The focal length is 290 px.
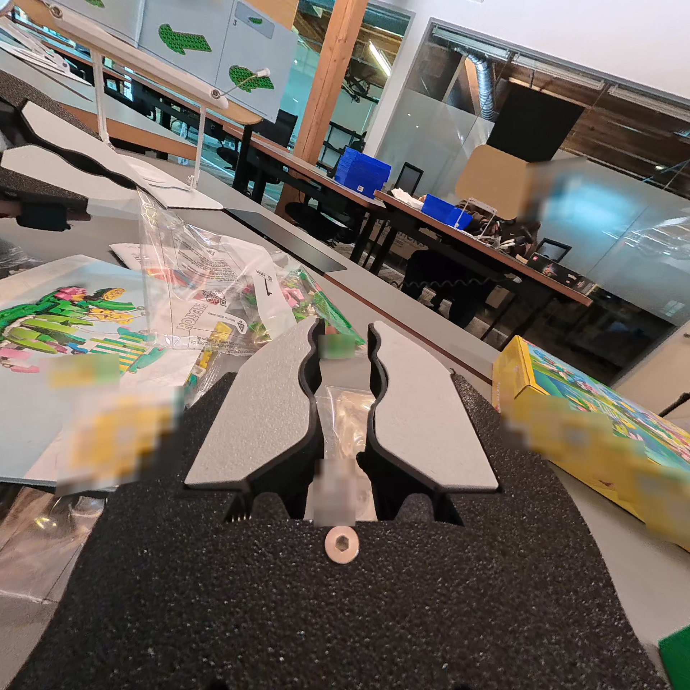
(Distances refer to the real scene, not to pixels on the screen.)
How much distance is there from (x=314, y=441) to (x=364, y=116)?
15.605 feet

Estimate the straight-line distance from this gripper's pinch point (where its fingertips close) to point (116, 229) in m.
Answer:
0.341

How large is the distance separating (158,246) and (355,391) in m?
0.205

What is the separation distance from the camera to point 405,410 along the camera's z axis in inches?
3.18

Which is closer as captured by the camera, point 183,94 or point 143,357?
point 143,357

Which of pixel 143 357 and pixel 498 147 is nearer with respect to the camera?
pixel 143 357

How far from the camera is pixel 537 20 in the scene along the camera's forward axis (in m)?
2.653

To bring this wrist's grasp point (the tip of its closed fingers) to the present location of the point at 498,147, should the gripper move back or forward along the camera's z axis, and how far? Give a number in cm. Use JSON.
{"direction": "forward", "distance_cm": 117.7}

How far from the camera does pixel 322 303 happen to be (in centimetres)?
33.6

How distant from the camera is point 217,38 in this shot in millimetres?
424

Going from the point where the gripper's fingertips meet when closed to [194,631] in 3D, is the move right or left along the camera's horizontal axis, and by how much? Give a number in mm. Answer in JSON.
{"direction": "left", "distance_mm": 21}

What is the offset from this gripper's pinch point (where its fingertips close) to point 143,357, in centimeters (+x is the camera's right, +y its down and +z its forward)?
(-12.4, 1.7, 3.5)

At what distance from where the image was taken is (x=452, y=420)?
0.077 metres

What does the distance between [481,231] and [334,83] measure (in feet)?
6.352

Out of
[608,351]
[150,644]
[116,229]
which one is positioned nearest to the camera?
[150,644]

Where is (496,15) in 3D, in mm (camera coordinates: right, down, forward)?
(1447, -3157, 2772)

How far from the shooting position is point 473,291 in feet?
6.275

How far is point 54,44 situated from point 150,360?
352.9 cm

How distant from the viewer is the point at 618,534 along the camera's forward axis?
0.260 m

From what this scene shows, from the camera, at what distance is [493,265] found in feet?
5.011

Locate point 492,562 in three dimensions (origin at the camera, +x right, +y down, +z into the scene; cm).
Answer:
(2.4, 3.5, 4.7)

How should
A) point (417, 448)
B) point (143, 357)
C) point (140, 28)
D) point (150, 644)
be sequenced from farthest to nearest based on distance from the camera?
point (140, 28), point (143, 357), point (417, 448), point (150, 644)

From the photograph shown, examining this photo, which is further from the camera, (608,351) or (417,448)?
(608,351)

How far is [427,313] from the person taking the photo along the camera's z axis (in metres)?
0.562

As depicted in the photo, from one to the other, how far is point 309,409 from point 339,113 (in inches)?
201.47

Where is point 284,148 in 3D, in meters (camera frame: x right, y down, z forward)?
(-0.574, -1.875, 2.758)

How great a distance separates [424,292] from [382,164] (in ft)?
5.123
